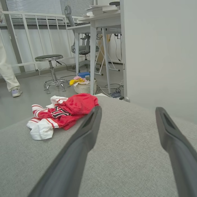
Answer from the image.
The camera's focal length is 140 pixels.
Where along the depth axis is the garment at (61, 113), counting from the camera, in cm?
40.3 cm
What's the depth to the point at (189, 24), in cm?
43.9 cm
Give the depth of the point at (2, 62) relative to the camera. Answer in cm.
174.3 cm
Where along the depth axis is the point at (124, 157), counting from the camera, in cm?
26.8 cm
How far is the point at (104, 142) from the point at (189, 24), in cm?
51.4 cm
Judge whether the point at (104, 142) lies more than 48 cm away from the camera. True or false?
false
